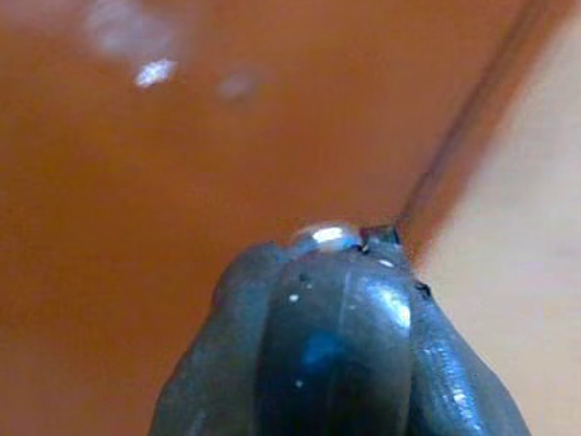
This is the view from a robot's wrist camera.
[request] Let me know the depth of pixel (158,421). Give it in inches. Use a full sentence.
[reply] Pixel (158,421) is at a depth of 2.5 inches.
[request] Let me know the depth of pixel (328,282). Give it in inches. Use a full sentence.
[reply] Pixel (328,282) is at a depth of 2.5 inches.
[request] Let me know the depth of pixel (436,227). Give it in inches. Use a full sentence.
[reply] Pixel (436,227) is at a depth of 21.3 inches.
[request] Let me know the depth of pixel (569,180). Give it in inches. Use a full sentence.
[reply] Pixel (569,180) is at a depth of 19.6 inches.
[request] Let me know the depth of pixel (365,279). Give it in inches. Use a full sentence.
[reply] Pixel (365,279) is at a depth of 2.5 inches.
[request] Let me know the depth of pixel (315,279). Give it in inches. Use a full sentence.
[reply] Pixel (315,279) is at a depth of 2.5 inches.
